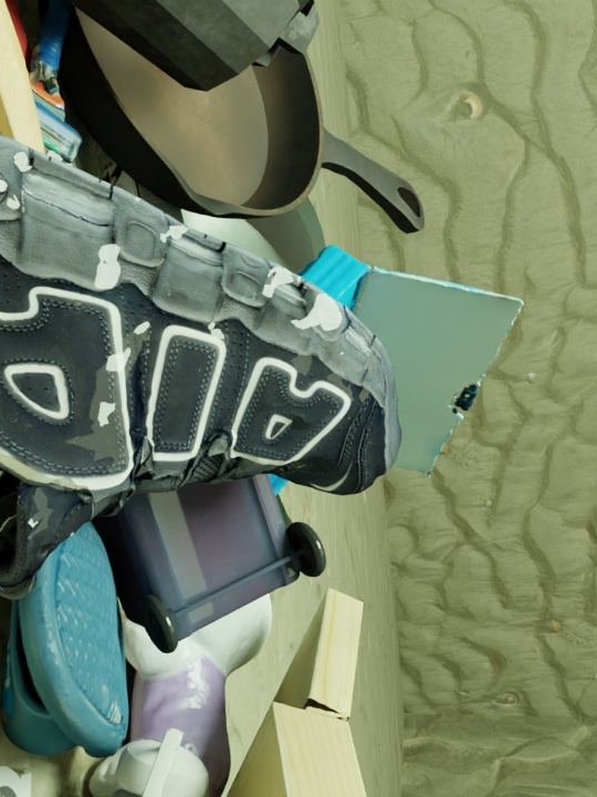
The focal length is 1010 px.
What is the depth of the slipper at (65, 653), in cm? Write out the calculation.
Edges: (89, 524), (89, 755)
True span across the view ≈ 11.0 cm
Apparent span = 755 - 524 = 231 px
Distance = focal length · true span / apparent span = 1010 · 11.0 / 231 = 48.1 cm
